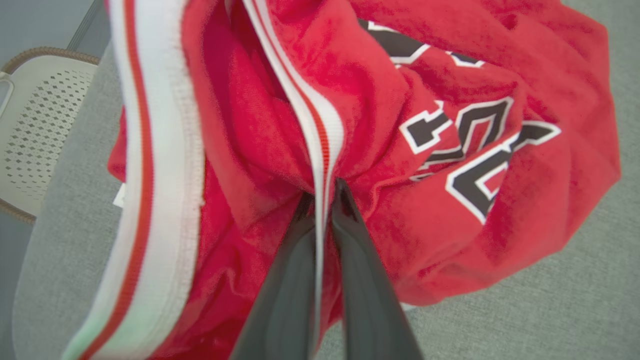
Quick one: depth of the garment @ (x=449, y=74)? Answer in mm. Answer: 115
Quick one: depth of point (x=300, y=102)? Answer in mm. Answer: 94
Quick one: depth of point (x=425, y=130)? Answer in mm. Answer: 100
Quick one: depth of point (x=92, y=62)? Answer in mm. Answer: 383
Quick one: depth of point (x=71, y=52)? Answer in mm. Answer: 380
Quick one: depth of point (x=97, y=114)? Answer in mm. Answer: 154
